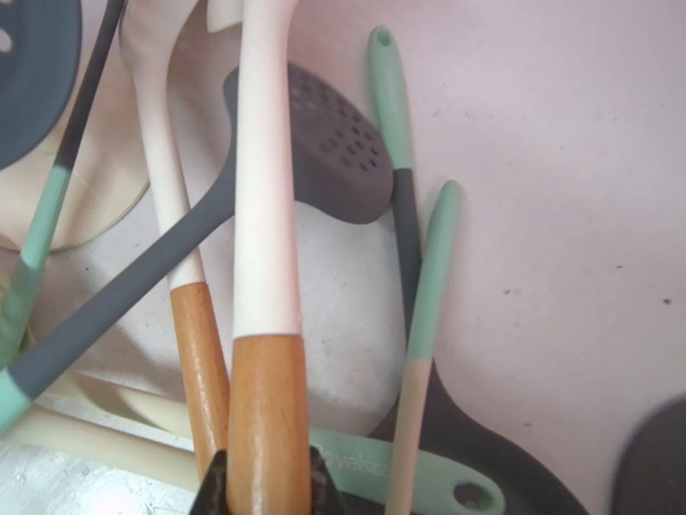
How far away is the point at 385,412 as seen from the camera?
18.9 centimetres

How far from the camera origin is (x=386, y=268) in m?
0.214

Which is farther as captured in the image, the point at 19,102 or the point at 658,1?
the point at 658,1

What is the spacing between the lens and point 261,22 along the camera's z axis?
118 millimetres

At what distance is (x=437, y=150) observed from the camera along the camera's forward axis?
0.245 meters

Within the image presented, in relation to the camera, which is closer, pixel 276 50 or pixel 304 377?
pixel 304 377

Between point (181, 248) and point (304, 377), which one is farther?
point (181, 248)

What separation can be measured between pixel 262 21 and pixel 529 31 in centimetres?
24.1

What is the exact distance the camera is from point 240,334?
86 millimetres

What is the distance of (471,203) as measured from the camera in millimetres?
238

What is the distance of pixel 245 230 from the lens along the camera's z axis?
0.310ft

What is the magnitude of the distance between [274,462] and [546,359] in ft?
0.611

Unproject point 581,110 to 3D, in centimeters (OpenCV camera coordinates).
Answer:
(14.9, -8.9, 27.4)

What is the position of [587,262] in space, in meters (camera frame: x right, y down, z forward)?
(0.135, 0.004, 0.239)

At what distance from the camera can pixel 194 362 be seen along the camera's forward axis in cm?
13.2

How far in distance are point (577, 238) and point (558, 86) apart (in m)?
0.103

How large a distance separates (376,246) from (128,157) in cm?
16.4
